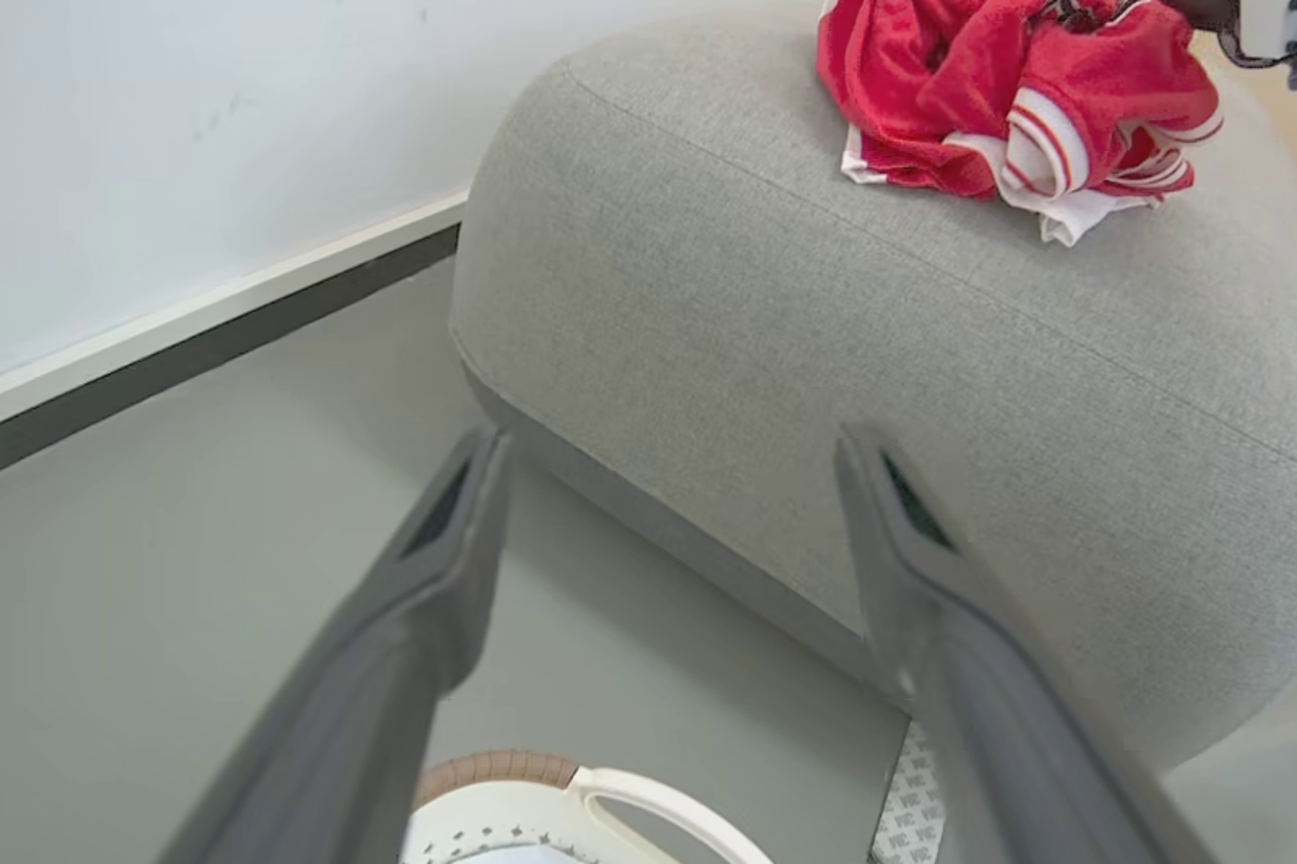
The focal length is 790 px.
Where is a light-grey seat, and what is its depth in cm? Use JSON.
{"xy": [914, 314], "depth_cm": 40.6}
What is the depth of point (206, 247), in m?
0.59
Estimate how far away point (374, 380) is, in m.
0.69
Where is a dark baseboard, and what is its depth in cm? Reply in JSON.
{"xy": [25, 429], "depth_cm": 52.8}
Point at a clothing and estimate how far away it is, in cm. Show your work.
Location: (1015, 70)
Edges: (849, 120), (1194, 57)
Size in the image = √((1194 − 849)² + (120 − 57)²) = 351 px
True size ≈ 16.8 cm
Depth = focal length × true size / size in the image = 790 × 16.8 / 351 = 37.8 cm
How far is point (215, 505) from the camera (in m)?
0.56
